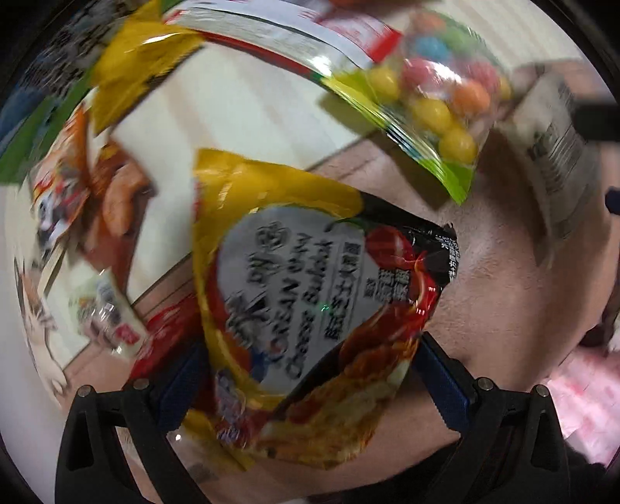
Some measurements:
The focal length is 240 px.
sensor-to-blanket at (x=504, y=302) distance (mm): 106
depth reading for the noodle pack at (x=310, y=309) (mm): 87
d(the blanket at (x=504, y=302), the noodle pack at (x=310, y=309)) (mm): 117
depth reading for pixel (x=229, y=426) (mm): 102
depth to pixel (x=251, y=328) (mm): 89
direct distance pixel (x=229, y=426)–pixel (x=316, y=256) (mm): 104
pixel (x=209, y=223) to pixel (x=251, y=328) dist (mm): 47
